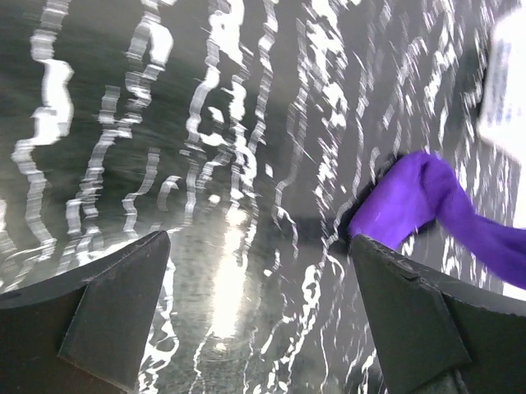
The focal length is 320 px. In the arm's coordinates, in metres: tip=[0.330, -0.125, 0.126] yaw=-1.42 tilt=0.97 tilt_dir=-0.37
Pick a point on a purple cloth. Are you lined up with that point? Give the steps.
Purple cloth: at (421, 190)
Spot straight below the gripper: (171, 215)
Offset right in the picture ≈ 0.310 m
Offset up in the picture ≈ 0.015 m
Picture right, in the arm's axes = (cos(yaw), sin(yaw)) = (cos(-1.42), sin(-1.42)) = (0.150, -0.989)
Picture up, in the arm's axes = (-sin(yaw), cos(yaw)) = (0.989, 0.150)
Move = offset right × picture right + offset up × picture up = 0.310 × (0.150, -0.989) + 0.015 × (0.989, 0.150) = (0.061, -0.304) m
New position = tip + move = (0.330, -0.125) + (0.061, -0.304) = (0.391, -0.429) m
Distance to move = √(0.061² + (-0.304)²) = 0.310 m
Lined up (within 0.02 m)? 0.310 ≥ 0.02, so no
